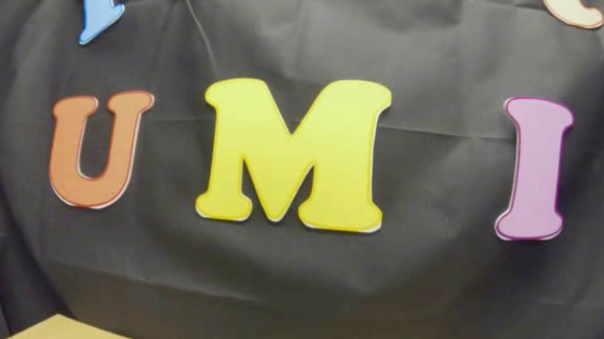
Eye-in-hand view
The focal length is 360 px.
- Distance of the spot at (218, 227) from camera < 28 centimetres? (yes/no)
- no
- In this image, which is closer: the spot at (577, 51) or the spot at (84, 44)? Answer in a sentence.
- The nearer to the camera, of the spot at (577, 51) and the spot at (84, 44), is the spot at (577, 51).
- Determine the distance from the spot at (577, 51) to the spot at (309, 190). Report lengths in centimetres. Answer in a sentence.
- Between the spot at (577, 51) and the spot at (309, 190), the distance is 68.5 centimetres.
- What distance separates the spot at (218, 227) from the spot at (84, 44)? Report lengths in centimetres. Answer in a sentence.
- The vector from the spot at (218, 227) to the spot at (84, 44) has a length of 64.3 centimetres.
